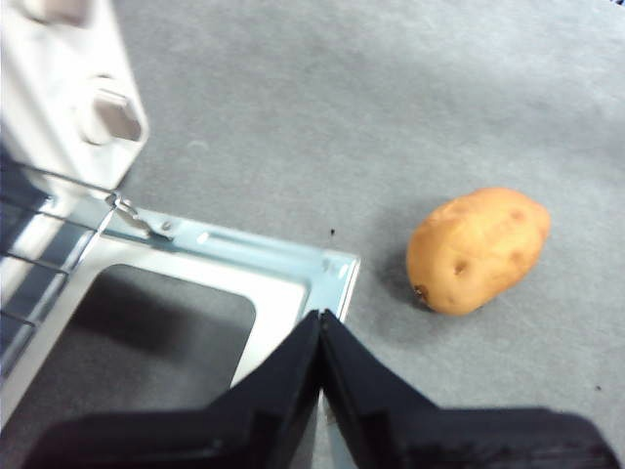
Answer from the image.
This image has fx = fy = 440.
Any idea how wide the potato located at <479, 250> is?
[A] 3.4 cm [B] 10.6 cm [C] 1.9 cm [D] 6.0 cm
D
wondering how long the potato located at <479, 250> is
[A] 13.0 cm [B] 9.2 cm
B
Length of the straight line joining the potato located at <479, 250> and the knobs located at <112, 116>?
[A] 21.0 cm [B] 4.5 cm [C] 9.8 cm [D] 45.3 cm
A
